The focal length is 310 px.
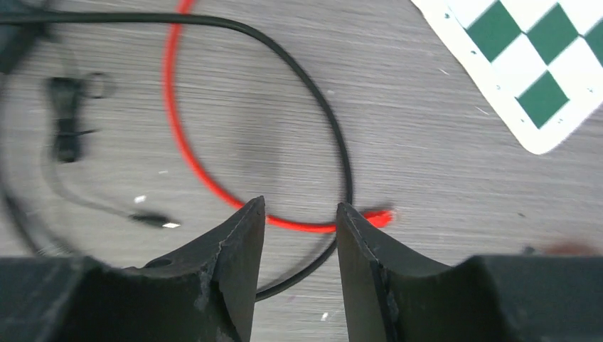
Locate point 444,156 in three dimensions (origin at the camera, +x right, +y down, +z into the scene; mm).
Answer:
(122, -14, 265)

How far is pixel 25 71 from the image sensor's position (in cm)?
22.3

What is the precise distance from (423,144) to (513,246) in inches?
5.29

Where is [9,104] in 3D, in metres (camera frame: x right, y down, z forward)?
(-0.216, -0.050, 0.225)

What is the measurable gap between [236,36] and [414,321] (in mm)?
233

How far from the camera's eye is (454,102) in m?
0.258

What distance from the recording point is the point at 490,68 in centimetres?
25.6

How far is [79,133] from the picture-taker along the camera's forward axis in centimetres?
23.1

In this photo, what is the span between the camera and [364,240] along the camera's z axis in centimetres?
9.2

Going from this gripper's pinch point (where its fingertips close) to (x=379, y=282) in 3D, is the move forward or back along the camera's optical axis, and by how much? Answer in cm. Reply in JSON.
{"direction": "back", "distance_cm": 8.6}

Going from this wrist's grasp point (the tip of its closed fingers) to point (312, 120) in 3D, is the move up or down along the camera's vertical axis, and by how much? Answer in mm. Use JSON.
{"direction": "up", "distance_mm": 58}

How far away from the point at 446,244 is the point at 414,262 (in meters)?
0.233

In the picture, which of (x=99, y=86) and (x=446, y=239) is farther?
(x=446, y=239)

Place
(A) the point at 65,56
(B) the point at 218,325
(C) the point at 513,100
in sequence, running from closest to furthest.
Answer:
(B) the point at 218,325, (A) the point at 65,56, (C) the point at 513,100

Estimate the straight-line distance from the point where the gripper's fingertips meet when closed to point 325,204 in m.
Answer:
0.114

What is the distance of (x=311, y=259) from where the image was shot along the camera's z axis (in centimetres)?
26.8

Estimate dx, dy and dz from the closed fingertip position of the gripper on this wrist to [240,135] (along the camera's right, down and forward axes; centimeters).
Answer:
(-4.7, -4.6, 9.6)

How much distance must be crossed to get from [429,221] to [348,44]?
0.167 metres

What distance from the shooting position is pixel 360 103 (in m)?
0.251

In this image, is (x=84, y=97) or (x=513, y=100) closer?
(x=84, y=97)

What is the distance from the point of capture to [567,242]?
291 millimetres

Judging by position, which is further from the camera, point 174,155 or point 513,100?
point 513,100

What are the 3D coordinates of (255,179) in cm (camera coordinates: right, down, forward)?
(-3.9, 0.6, 25.2)

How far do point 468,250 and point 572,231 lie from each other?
0.348 feet

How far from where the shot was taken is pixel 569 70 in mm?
263

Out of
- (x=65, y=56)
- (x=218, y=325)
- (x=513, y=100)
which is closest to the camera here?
(x=218, y=325)

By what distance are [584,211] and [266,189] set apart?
0.299 m
